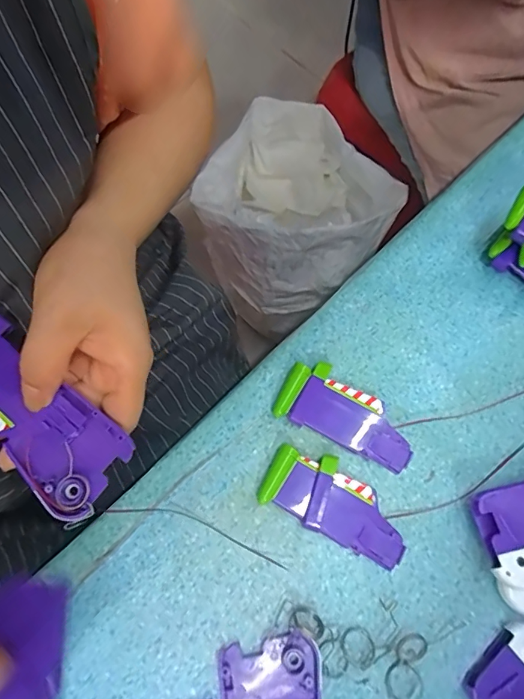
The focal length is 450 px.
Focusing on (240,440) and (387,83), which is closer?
(240,440)

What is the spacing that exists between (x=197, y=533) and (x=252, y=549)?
34mm

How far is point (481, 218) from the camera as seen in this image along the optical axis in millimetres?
362

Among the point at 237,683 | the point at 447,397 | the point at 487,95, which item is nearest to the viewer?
the point at 237,683

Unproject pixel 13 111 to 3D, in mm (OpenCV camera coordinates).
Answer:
(-118, -113, 214)

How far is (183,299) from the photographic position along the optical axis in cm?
39.4

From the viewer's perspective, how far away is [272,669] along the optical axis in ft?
0.790

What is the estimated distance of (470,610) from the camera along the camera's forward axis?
0.853 feet

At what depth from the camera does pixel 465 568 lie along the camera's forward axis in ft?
0.876

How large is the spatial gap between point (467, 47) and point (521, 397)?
1.767 feet

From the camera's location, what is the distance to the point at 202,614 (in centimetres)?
25.3

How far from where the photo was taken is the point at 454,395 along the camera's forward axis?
30.6 cm

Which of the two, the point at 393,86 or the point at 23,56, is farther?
the point at 393,86

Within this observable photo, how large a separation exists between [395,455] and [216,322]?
212 mm

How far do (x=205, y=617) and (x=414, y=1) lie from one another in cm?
72.6

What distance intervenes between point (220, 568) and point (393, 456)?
12.3cm

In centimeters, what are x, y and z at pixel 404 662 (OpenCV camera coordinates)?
(7.8, 17.0, 24.7)

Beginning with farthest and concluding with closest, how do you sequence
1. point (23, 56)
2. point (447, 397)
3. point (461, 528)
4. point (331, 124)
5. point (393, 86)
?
point (331, 124), point (393, 86), point (447, 397), point (461, 528), point (23, 56)

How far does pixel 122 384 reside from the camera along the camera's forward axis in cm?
24.3

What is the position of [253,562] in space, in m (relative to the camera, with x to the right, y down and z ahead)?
(-0.005, 0.124, 0.264)

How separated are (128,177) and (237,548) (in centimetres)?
23.6

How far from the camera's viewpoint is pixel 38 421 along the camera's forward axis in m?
0.244

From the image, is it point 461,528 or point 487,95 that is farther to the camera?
point 487,95
